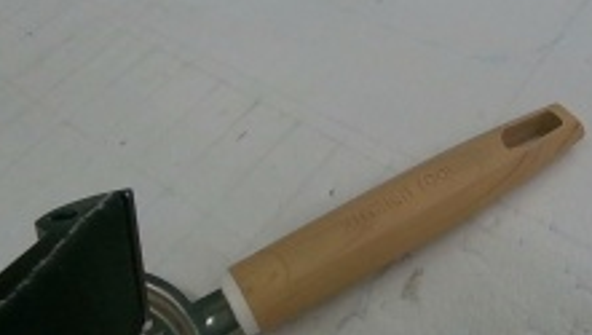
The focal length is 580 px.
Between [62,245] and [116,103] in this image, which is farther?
[116,103]

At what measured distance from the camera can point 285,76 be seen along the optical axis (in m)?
0.225

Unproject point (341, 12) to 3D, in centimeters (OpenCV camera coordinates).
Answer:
(1.9, -6.4, 24.3)

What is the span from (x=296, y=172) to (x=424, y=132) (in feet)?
0.151

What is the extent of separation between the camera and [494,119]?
0.640 feet

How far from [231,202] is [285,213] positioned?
19 mm

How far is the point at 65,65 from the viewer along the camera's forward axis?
0.251 meters

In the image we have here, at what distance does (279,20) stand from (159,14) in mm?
55

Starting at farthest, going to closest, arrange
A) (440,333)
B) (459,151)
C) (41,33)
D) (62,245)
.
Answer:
1. (41,33)
2. (459,151)
3. (440,333)
4. (62,245)

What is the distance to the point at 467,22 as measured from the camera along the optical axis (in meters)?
0.227

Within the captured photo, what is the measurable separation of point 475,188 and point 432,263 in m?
0.025

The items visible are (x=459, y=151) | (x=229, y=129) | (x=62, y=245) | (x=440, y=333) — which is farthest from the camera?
(x=229, y=129)

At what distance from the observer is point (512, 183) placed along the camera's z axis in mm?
172

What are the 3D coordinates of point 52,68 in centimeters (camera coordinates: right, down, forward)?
(-10.0, -4.1, 25.1)

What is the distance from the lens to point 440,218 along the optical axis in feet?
0.539

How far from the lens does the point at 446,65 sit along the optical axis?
0.704ft

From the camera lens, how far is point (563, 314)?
14.9 centimetres

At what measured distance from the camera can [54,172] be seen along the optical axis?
8.43 inches

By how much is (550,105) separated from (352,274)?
86 mm

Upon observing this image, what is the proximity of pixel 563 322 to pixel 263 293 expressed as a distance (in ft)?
0.263

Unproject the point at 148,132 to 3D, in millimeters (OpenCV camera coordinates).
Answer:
(-53, -12, 219)

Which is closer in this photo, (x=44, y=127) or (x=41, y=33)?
(x=44, y=127)
